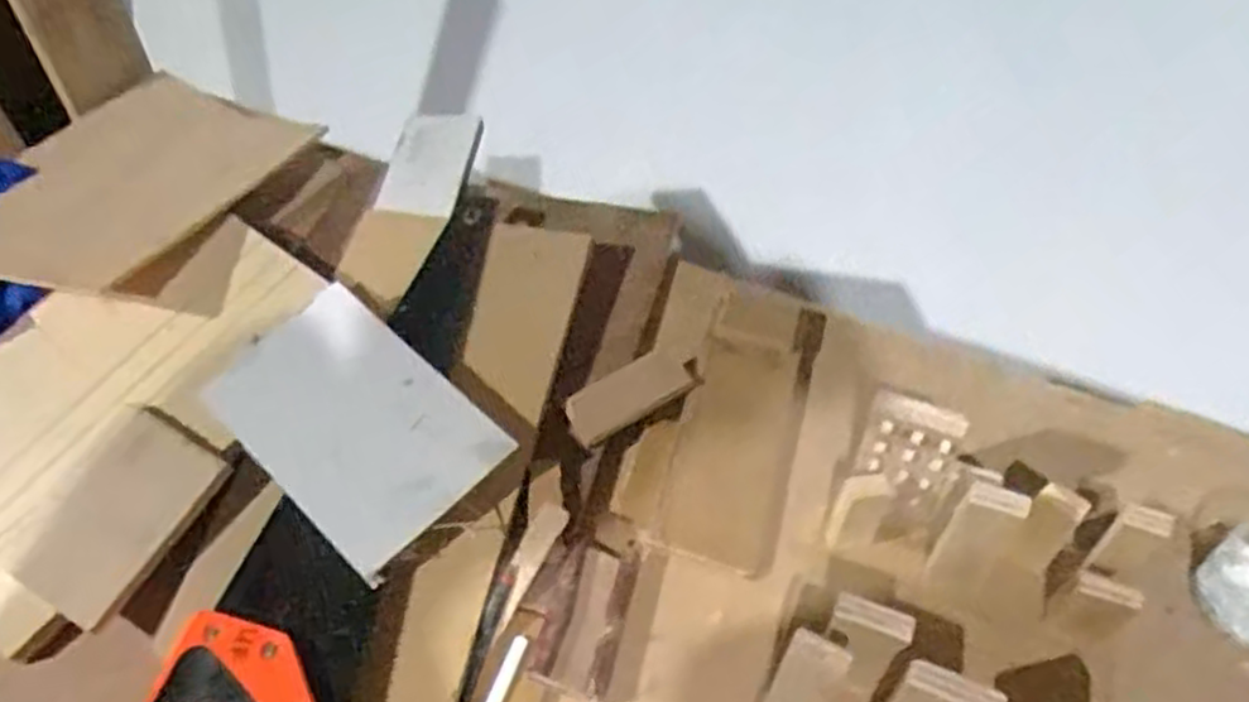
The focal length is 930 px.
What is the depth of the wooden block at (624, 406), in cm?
64.0
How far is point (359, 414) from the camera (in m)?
0.596
